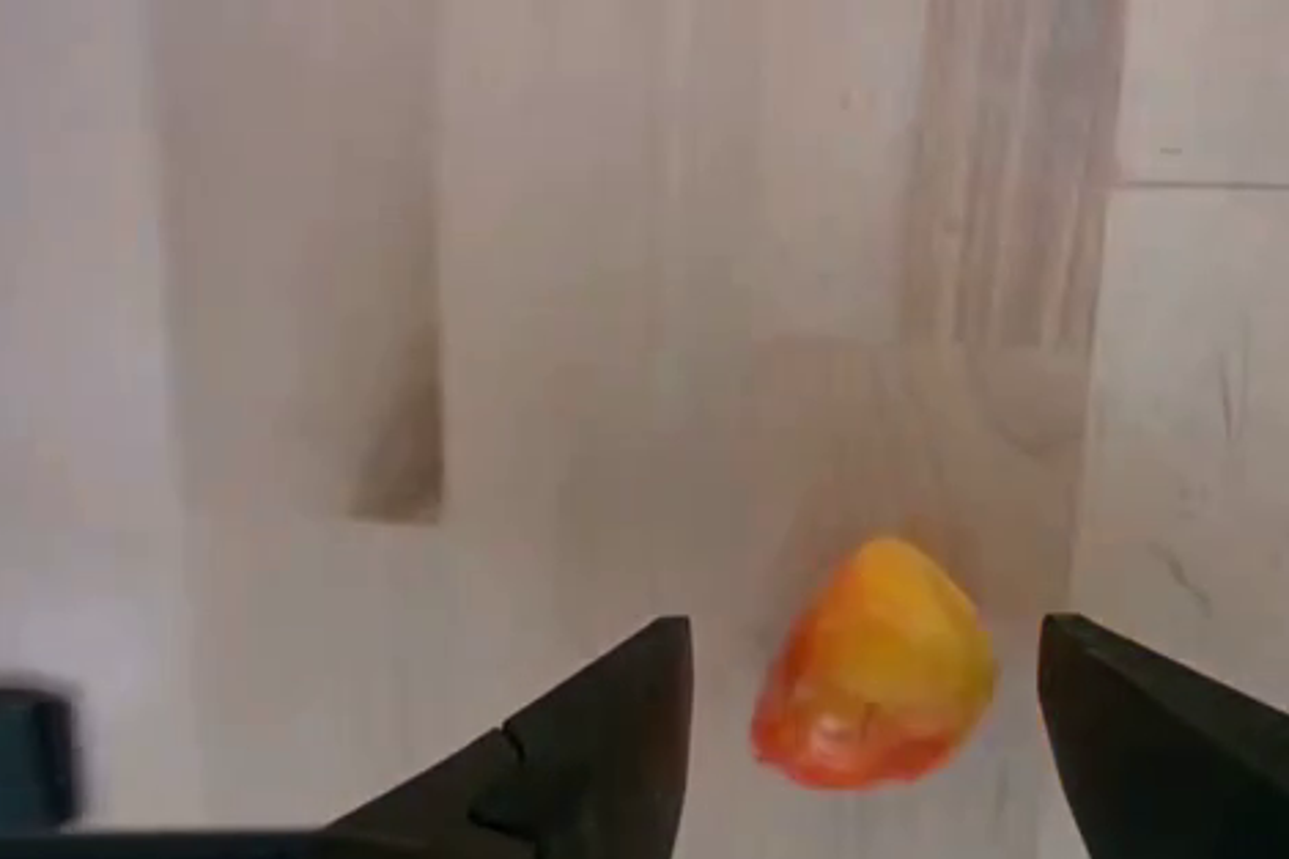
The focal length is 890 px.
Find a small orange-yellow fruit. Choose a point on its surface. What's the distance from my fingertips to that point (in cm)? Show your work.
Where the fingertips would meet: at (865, 650), depth ≈ 10.9 cm
Small orange-yellow fruit: at (876, 668), depth ≈ 10.5 cm
Forward = object depth − fingertip depth = 10.5 − 10.9 = -0.4 cm
Right of the fingertips ≈ 0.1 cm
Down from the fingertips ≈ 0.1 cm
Total distance = √(forward² + right² + down²) = √((-0.4)² + 0.1² + 0.1²) = 0.4 cm
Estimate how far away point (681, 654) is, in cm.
9.6
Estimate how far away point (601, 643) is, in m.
0.136
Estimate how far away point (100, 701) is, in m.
0.153
